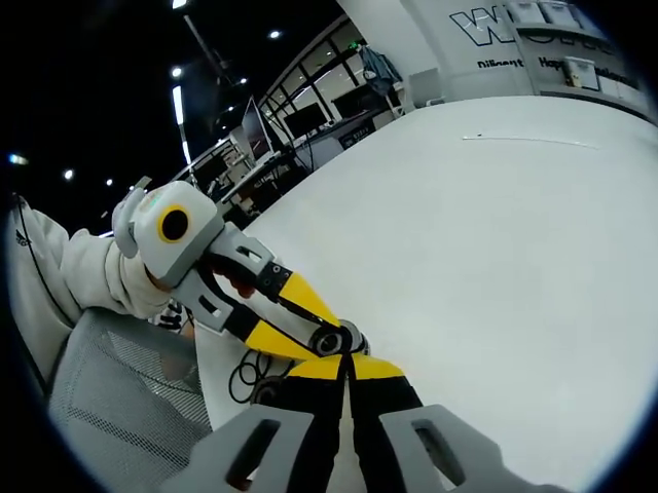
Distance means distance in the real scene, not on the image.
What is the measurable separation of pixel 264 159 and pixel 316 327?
800 millimetres

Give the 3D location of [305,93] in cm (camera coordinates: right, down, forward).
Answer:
(-68.0, -326.6, 358.3)

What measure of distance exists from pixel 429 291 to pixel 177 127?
4.819 meters

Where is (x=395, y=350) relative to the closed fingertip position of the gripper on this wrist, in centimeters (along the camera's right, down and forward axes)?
(3.2, 0.2, 0.2)

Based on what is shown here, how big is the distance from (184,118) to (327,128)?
2674 mm

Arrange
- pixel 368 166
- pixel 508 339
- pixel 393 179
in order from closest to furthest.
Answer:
pixel 508 339
pixel 393 179
pixel 368 166

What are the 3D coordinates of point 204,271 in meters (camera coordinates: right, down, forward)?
(-0.115, 0.016, 0.161)

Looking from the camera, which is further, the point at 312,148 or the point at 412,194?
the point at 312,148

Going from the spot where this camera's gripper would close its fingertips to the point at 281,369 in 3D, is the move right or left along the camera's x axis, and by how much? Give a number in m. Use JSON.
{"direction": "left", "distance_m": 0.052}

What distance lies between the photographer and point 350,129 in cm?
194.3

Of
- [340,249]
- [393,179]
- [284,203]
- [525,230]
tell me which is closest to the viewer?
[525,230]

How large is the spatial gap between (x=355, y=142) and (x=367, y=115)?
1.112 ft

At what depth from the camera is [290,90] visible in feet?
12.144

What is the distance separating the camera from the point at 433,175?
0.274 m

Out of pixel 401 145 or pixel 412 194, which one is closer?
pixel 412 194

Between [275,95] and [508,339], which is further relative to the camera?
[275,95]

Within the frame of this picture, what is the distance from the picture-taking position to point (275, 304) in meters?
0.231

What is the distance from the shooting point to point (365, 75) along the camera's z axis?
5.726 feet

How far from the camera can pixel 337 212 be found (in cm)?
33.3

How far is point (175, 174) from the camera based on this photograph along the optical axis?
13.596 ft

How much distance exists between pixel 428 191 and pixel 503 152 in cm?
15.3

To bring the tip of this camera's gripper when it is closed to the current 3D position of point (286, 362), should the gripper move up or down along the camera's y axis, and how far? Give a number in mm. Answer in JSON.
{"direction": "down", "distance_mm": 30}

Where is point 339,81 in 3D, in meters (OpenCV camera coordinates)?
(0.015, -2.996, 2.956)

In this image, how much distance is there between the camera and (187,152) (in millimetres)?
3802

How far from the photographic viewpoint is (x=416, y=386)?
10.2 cm

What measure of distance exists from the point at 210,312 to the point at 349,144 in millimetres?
2209

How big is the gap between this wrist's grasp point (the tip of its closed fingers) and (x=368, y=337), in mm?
26
